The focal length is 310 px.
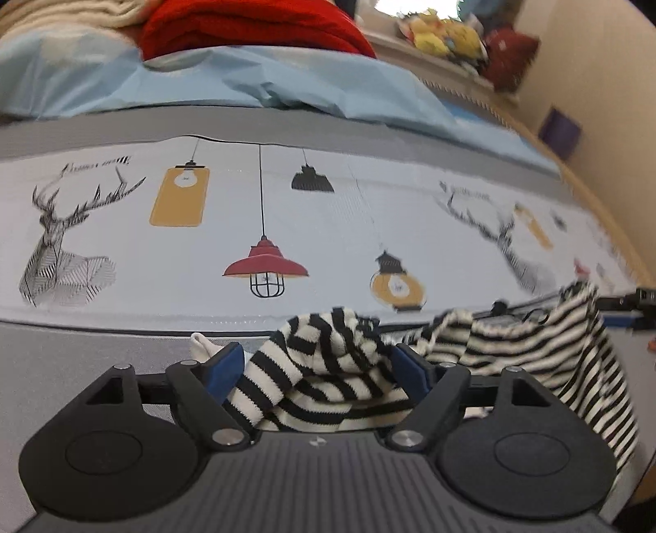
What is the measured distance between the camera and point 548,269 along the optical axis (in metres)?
0.422

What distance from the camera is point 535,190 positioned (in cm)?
64.3

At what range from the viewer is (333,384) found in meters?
0.151

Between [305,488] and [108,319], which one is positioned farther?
[108,319]

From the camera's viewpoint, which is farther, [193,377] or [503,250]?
[503,250]

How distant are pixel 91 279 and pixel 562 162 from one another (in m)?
1.399

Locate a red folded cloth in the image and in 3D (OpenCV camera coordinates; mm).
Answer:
(254, 24), at (-139, -532, 475)

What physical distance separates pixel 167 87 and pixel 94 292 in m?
0.497

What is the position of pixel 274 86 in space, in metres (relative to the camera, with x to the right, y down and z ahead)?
(-0.093, -0.379, 0.524)

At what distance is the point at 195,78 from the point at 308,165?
0.366m

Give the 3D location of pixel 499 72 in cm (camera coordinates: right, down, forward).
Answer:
(86.4, -97.9, 103.8)

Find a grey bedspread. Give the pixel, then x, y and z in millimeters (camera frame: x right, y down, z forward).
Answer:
(301, 130), at (-34, -261, 506)

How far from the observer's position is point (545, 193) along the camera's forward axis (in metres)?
0.661

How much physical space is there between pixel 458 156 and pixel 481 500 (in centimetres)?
71.2

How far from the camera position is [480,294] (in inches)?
13.49

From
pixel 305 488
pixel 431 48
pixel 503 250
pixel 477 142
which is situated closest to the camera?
pixel 305 488

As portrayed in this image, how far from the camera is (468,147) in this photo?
26.38 inches

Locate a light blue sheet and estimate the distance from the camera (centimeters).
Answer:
[245,82], 52.2 centimeters

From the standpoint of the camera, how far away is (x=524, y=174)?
690 mm

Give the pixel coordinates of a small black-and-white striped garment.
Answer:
[512,349]

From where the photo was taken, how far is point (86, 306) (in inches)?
8.54
